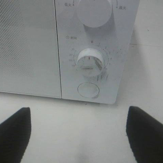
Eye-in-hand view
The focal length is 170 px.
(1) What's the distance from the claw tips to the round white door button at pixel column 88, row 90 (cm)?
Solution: 15.8 cm
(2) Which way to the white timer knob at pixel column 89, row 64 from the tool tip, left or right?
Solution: Right
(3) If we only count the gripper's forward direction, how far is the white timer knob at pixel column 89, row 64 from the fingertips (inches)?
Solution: 4.4 in
